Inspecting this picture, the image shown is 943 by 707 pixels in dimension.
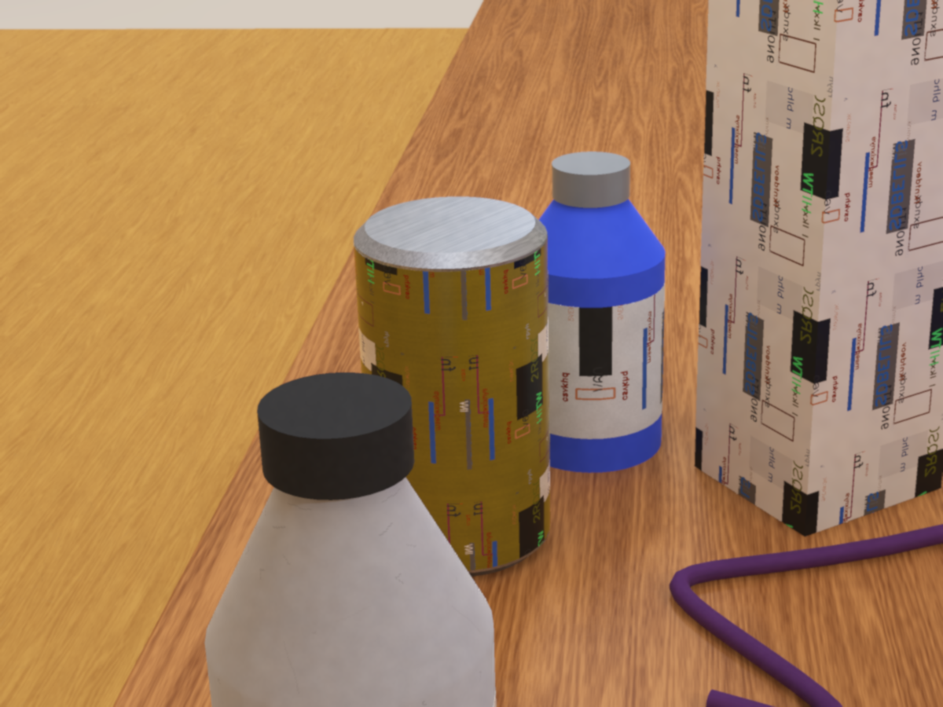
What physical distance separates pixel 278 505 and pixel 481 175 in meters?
0.704

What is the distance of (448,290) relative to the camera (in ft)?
1.724

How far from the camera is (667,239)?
0.890 metres

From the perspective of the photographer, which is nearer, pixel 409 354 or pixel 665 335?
pixel 409 354

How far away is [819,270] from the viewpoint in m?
0.551

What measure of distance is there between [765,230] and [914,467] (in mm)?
113

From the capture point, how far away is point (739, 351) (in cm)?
60.1

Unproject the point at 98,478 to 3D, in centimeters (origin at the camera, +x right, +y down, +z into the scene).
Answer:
(-53.3, 17.9, 231.9)

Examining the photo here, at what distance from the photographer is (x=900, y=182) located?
55.5 centimetres

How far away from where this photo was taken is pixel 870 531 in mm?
595

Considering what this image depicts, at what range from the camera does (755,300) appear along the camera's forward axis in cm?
58.5

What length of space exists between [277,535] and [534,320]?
0.243 m

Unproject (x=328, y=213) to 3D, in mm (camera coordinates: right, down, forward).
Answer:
(-297, -292, 3377)

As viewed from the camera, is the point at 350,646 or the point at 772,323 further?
the point at 772,323

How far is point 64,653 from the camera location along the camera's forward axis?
191.6 centimetres

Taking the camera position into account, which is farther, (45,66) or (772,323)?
(45,66)

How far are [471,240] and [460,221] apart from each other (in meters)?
0.020
